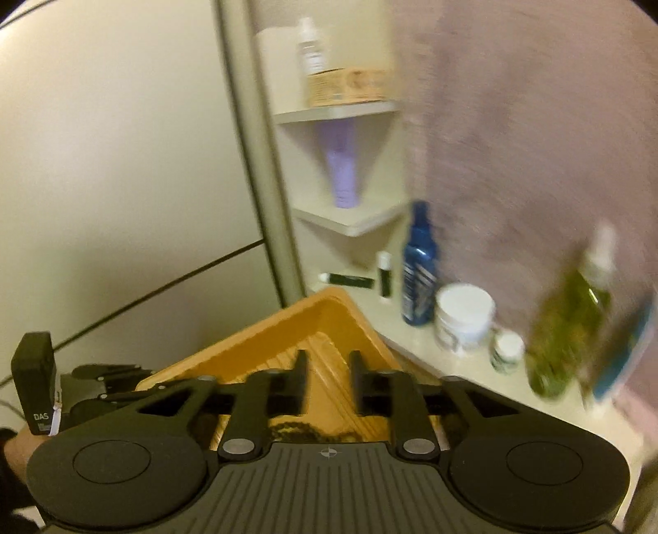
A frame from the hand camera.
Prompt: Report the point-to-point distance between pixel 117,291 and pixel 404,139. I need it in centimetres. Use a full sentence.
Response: The real-world distance between pixel 117,291 and pixel 404,139 is approximately 53.9 cm.

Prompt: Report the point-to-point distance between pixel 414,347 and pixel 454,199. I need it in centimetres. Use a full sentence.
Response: The real-world distance between pixel 414,347 and pixel 454,199 is approximately 17.4 cm.

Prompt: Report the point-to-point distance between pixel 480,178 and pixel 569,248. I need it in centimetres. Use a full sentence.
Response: The real-world distance between pixel 480,178 and pixel 569,248 is approximately 11.3 cm.

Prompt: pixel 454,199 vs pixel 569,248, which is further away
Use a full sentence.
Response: Of pixel 454,199 and pixel 569,248, the more distant from the viewpoint is pixel 454,199.

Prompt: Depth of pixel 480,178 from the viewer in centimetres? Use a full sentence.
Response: In camera coordinates, pixel 480,178 has a depth of 26.8 cm.

